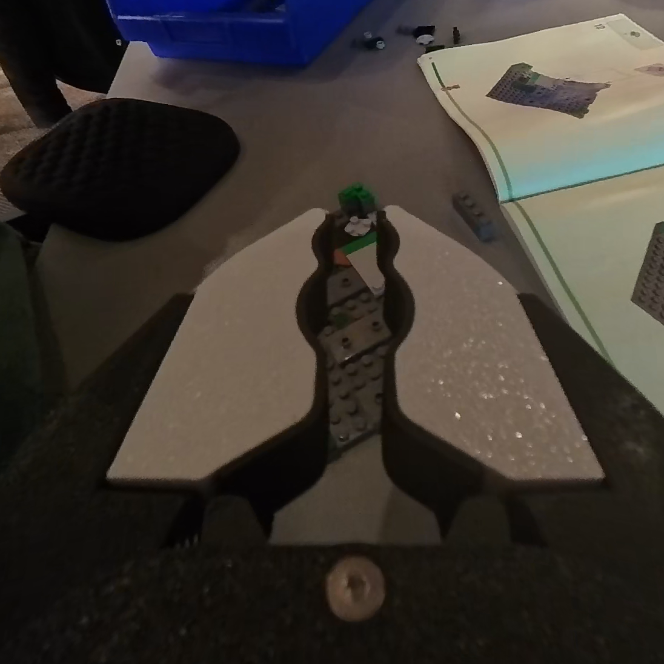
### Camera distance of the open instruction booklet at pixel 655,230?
Measured from the camera, the open instruction booklet at pixel 655,230 is 0.230 m away.

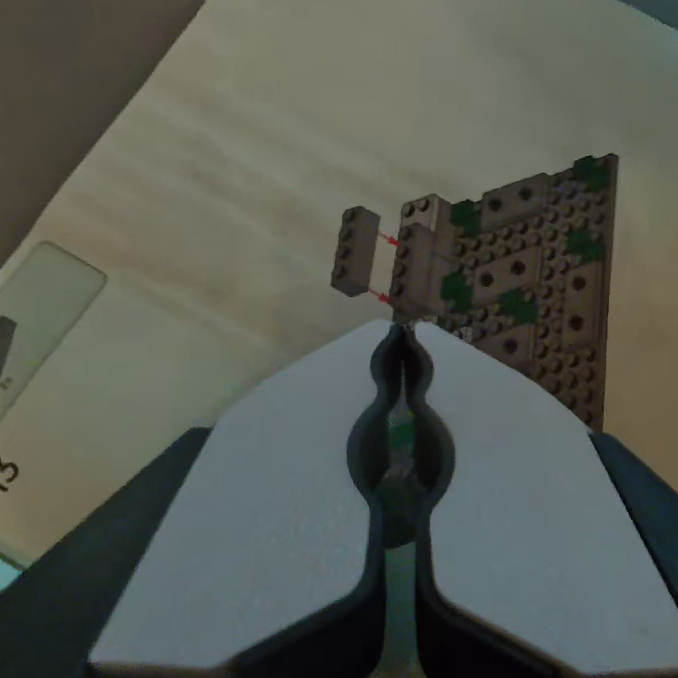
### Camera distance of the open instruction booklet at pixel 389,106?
Measured from the camera, the open instruction booklet at pixel 389,106 is 0.170 m away.

